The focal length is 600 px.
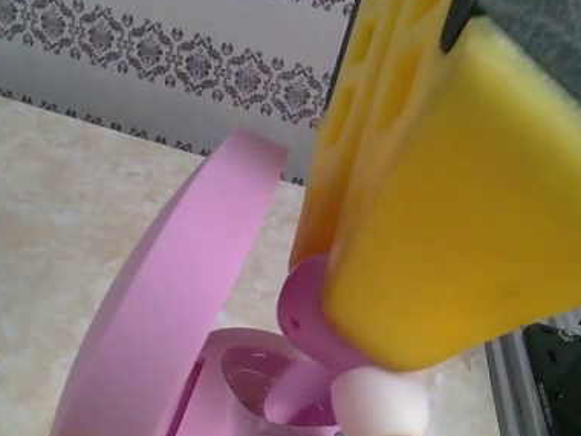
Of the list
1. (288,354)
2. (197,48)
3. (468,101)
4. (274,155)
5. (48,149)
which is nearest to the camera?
(468,101)

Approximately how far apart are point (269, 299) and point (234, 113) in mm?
305

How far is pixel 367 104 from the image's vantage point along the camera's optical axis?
0.085 meters

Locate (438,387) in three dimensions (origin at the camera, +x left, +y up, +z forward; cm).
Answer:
(-11.2, -12.9, 45.4)

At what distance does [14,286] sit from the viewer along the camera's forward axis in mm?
429

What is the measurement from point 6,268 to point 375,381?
0.433m

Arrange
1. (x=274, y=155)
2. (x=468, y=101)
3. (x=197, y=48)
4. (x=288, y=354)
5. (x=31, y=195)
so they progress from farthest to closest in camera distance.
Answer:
(x=197, y=48), (x=31, y=195), (x=288, y=354), (x=274, y=155), (x=468, y=101)

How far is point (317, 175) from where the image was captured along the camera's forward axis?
3.81 inches

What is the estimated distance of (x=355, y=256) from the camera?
69 mm

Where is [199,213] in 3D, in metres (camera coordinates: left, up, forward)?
(0.010, 0.000, 0.066)

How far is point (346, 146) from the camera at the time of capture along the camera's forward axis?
0.087m

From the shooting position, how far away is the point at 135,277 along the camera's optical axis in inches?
2.40

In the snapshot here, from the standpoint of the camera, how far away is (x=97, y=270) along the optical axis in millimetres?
469

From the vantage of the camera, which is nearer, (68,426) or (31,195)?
(68,426)

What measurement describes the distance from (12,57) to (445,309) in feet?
2.570

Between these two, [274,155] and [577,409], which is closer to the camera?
[274,155]

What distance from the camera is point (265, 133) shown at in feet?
2.403

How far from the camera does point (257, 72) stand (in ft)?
2.295

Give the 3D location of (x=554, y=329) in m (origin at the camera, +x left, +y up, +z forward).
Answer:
(-0.237, -0.101, 0.543)

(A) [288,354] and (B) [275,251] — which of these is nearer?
(A) [288,354]

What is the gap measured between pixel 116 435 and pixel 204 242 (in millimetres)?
22

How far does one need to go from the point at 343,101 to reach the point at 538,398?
44.7cm

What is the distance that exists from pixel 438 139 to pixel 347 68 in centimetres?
4.4
